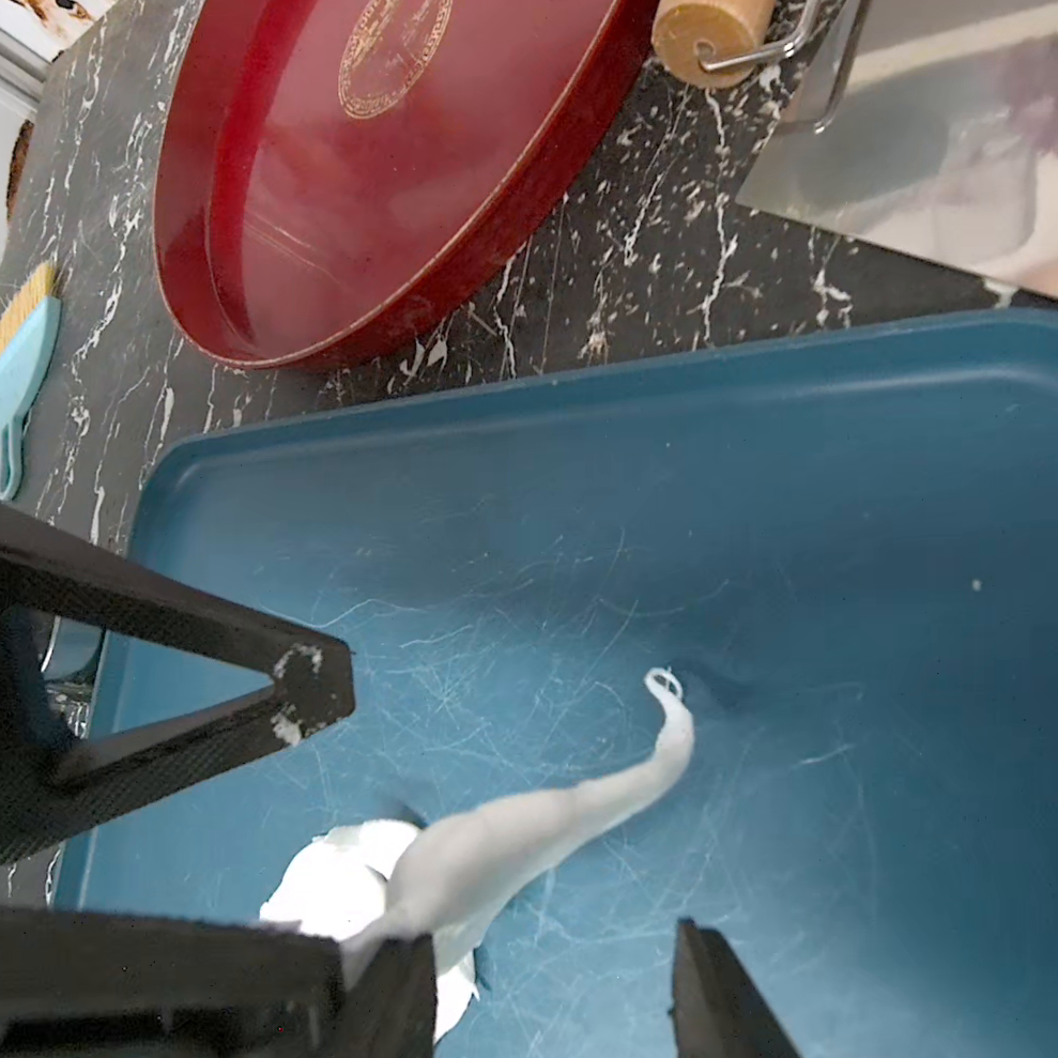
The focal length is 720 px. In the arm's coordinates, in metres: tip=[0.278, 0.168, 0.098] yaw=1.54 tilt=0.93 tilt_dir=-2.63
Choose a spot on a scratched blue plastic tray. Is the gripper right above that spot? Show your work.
Scratched blue plastic tray: at (895, 526)
Spot straight below the gripper: (759, 900)
Error right in the picture: about 0.036 m
Error up in the picture: about 0.072 m
Picture right, in the arm's axes = (cos(yaw), sin(yaw)) = (cos(1.54), sin(1.54)) = (0.031, 1.000)
Picture up, in the arm's axes = (-sin(yaw), cos(yaw)) = (-1.000, 0.031)
Move = error right * picture right + error up * picture up = 0.036 * (0.031, 1.000) + 0.072 * (-1.000, 0.031) = (-0.071, 0.038) m
Target = tip + move = (0.278, 0.168) + (-0.071, 0.038) = (0.207, 0.206) m
Length of the move = sqrt((-0.071)^2 + 0.038^2) = 0.081 m
Lined up (within 0.02 m)? 0.081 >= 0.02, so no
